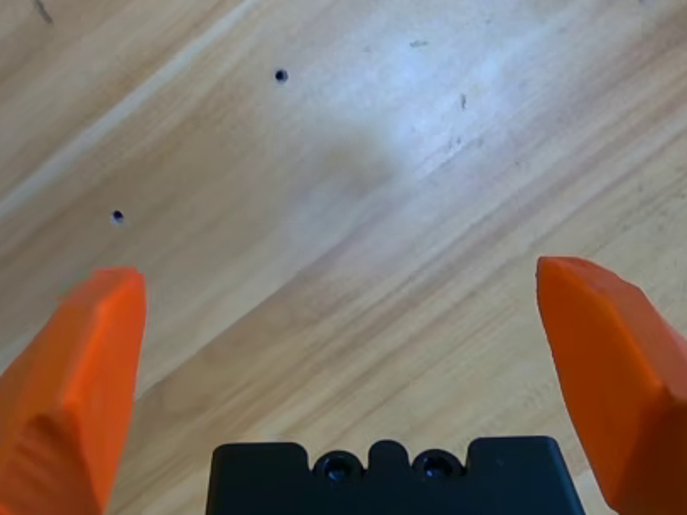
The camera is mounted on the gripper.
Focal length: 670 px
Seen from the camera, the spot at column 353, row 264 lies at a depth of 22.6 cm.
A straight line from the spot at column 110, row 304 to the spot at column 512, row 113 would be 15.2 cm long.
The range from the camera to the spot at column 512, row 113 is 21.9 cm.
